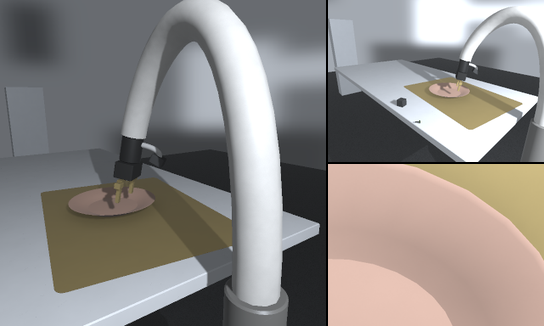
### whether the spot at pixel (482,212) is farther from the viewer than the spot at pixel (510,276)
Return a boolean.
False

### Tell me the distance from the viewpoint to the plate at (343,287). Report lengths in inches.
5.8

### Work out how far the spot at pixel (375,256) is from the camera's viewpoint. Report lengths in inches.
5.6

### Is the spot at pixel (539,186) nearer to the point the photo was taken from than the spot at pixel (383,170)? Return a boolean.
False

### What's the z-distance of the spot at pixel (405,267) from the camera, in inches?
5.8

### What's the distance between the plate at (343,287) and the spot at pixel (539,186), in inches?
4.2

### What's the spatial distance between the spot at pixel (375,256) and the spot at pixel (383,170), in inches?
1.9

